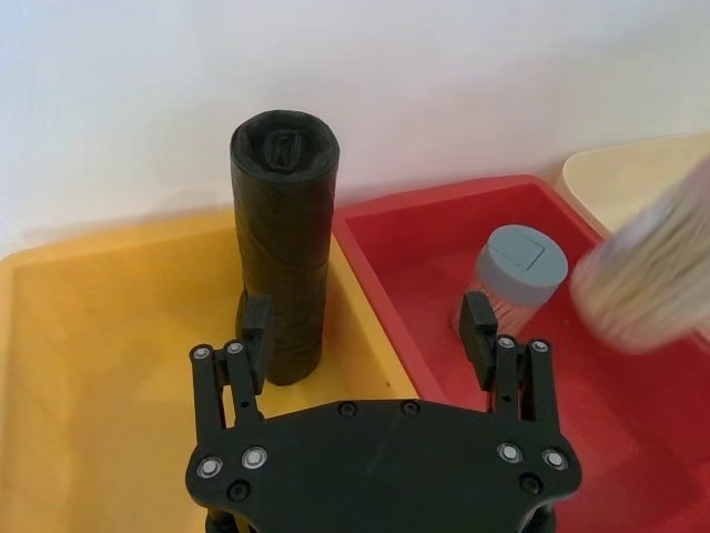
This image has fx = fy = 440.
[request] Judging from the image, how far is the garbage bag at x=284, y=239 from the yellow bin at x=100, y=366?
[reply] Roughly 166 millimetres
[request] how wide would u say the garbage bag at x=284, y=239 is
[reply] Roughly 41 millimetres
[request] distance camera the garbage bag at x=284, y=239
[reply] Roughly 182 millimetres
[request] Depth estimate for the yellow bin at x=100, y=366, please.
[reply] Roughly 264 millimetres
